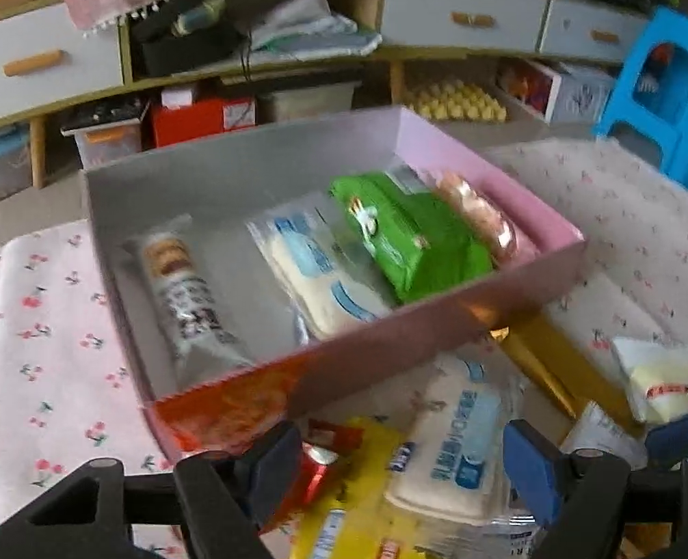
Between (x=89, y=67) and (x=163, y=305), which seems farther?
(x=89, y=67)

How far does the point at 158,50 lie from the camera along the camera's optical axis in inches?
34.00

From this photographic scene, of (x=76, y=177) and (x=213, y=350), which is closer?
(x=213, y=350)

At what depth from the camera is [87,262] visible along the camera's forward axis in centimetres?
29.4

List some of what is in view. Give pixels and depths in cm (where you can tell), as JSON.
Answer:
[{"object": "blue stool", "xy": [680, 101]}, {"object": "pink box", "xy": [441, 320], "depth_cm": 23.4}]

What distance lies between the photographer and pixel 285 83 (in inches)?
40.59

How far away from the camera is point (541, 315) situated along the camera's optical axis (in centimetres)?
28.0

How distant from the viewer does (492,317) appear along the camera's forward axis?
0.260 metres

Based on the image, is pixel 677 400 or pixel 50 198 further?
pixel 50 198

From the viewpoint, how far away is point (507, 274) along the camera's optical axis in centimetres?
24.3

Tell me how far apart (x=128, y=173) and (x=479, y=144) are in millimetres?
1030

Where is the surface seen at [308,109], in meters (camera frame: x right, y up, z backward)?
(-0.086, 0.388, -1.121)

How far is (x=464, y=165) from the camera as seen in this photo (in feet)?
1.140

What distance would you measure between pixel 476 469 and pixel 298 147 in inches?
10.70

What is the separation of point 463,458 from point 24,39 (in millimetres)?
996

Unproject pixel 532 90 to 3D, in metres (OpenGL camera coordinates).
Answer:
(0.541, 0.569, -1.361)

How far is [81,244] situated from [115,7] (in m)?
0.714

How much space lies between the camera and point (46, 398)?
0.714ft
